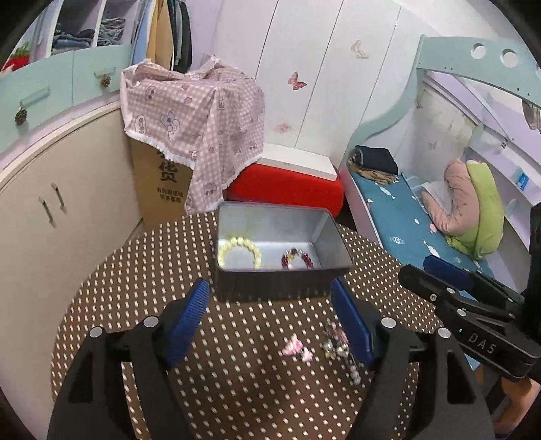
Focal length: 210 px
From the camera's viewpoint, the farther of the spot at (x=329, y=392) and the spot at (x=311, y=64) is the spot at (x=311, y=64).
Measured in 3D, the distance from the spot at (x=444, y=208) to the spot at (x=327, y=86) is forty-five inches.
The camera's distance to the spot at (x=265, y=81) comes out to forty-six inches.
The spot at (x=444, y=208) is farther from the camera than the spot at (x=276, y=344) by thirty-three inches.
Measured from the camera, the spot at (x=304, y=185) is fifty-one inches away.
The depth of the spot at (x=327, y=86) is forty-six inches.
